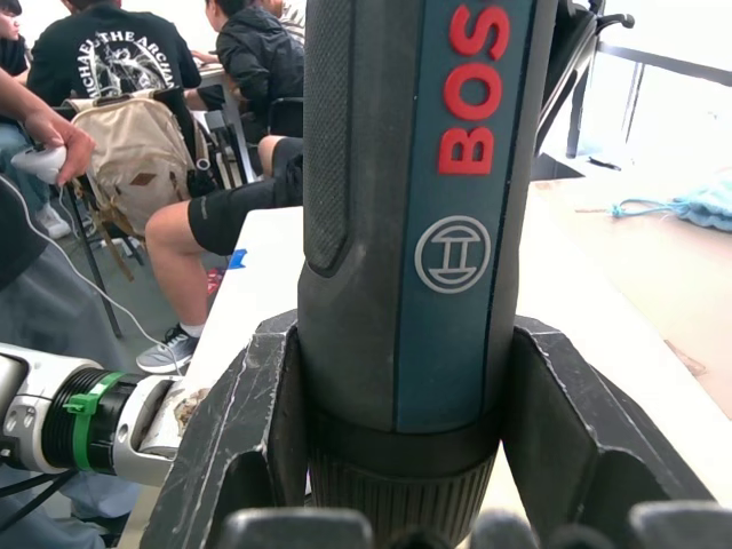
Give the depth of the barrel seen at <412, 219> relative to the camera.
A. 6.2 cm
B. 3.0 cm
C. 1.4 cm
A.
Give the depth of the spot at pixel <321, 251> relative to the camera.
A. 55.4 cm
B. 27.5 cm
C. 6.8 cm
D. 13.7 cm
C.
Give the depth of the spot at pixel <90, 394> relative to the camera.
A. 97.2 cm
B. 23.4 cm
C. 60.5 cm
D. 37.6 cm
B.
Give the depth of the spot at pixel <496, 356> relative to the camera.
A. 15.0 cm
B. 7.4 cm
B.
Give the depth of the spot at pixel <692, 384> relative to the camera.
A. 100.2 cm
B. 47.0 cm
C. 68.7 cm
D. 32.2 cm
D.
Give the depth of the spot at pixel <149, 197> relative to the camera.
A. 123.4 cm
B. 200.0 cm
A.
